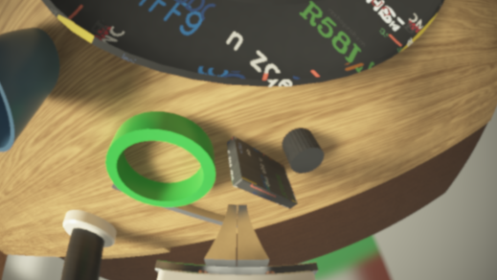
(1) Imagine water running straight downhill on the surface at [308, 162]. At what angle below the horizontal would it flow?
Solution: Approximately 0°
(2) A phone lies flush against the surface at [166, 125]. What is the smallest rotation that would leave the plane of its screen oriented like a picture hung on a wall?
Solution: Approximately 0°
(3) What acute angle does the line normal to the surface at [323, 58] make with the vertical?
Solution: Approximately 43°
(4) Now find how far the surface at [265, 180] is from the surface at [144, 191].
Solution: Approximately 0.12m
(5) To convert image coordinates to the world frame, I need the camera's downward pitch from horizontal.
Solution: Approximately 49°
